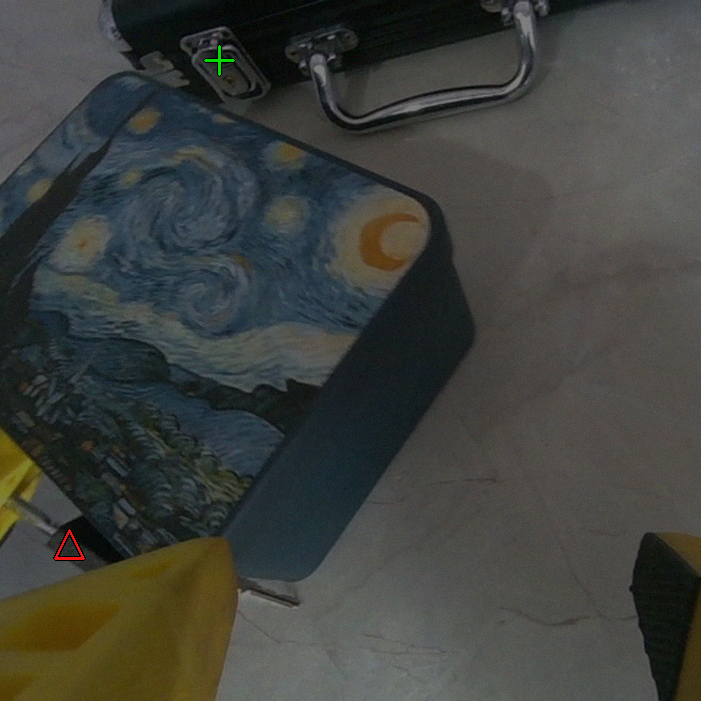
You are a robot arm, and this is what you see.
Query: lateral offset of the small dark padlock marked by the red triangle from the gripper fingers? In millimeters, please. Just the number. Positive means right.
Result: -113
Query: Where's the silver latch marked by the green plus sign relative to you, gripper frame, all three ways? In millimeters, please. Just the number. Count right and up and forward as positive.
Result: [-101, 78, 236]
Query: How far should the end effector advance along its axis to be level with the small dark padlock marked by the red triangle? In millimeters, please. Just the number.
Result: 64
